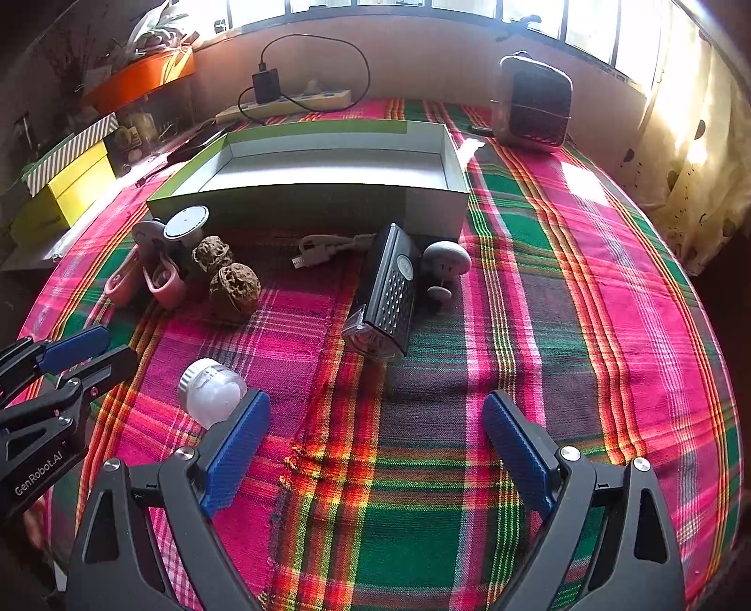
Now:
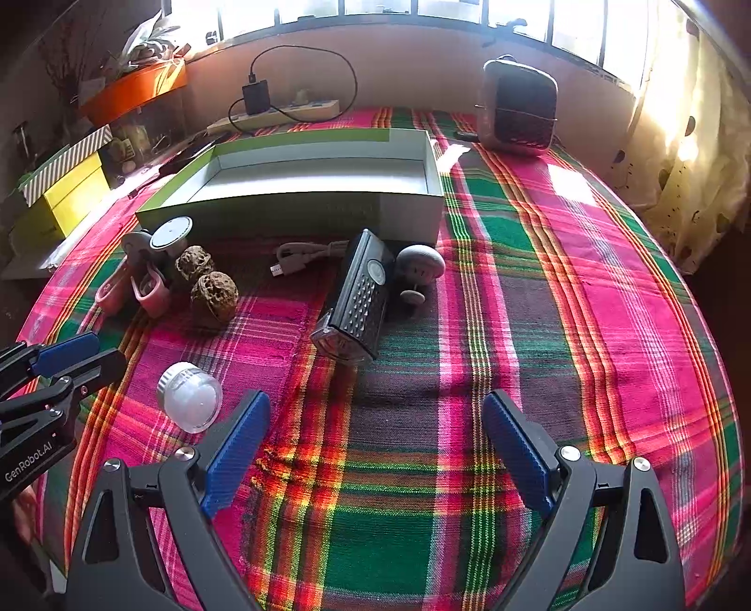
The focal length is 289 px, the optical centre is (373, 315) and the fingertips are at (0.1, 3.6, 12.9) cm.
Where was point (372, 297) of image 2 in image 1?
[402, 293]
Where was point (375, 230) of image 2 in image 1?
[400, 224]
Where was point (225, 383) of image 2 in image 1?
[248, 379]
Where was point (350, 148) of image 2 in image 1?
[366, 139]
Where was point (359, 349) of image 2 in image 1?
[392, 345]
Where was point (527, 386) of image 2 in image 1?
[549, 383]
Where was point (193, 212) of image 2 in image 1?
[206, 201]
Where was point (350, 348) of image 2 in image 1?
[382, 344]
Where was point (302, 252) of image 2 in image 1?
[327, 244]
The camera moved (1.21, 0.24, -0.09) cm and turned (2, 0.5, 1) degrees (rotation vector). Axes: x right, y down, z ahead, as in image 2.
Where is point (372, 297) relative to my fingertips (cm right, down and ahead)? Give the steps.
Match in image 1: (402, 293)
Lens distortion: small
With the camera's turn undone = (402, 293) rotated by (-2, -0.5, -1) degrees = (399, 303)
Parallax in x = 399 - 372 = 27 px
Pixels from centre = 399 - 373 = 26 px
Depth = (focal length · move right - pixels from centre · move ahead) / parallax = (289 · 1.21 - 26 · (-0.09)) / 27 = (349.69 - (-2.34)) / 27 = 352.03 / 27 = 13.0 cm
Right of the camera = (x - centre x) · depth / focal length = (372 - 373) · 13.0 / 289 = 0.0 cm
Down from the camera = (y - centre y) · depth / focal length = (297 - 315) · 13.0 / 289 = -0.8 cm
Offset = (right, down, depth) - fingertips = (0.0, -0.8, 13.0) - (0.1, 3.6, 12.9) = (-0.1, -4.4, 0.1) cm
Between the fingers? no
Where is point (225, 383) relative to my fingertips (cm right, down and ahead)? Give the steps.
Match in image 1: (248, 379)
Lens distortion: too large to triangulate
Estimated depth ≈ 12.2 cm
Right of the camera ≈ -7.0 cm
Down from the camera ≈ 3.2 cm
Offset = (right, down, depth) - fingertips = (-7.0, 3.2, 12.2) - (0.1, 3.6, 12.9) = (-7.1, -0.4, -0.7) cm
Between the fingers? no
